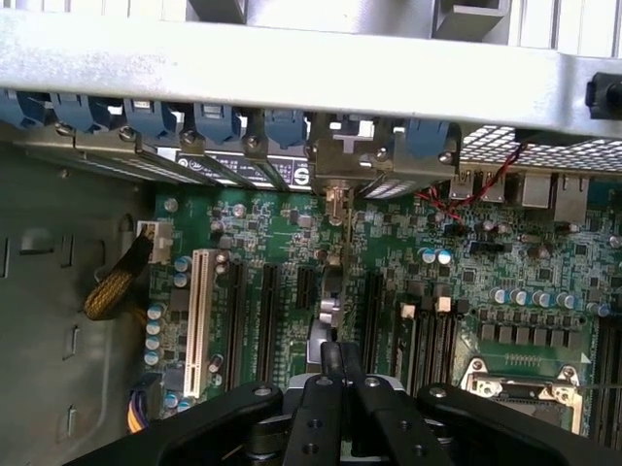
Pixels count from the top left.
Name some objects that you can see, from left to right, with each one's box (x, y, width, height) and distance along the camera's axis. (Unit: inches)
1. green circuit board: [156, 186, 466, 201], 9.1 in
2. red wire: [415, 144, 112, 77], 8.6 in

